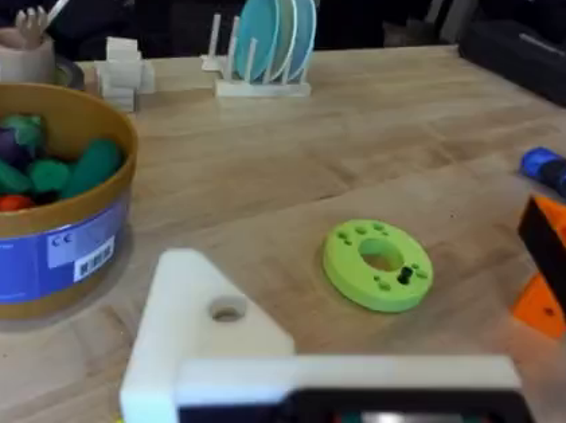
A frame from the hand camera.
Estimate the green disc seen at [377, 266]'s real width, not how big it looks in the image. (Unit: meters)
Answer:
0.088 m.
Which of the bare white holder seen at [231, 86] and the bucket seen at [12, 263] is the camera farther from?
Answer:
The bare white holder.
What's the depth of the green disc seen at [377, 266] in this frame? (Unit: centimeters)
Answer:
40.7 cm.
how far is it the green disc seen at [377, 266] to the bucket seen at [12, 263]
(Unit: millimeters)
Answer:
264 mm.
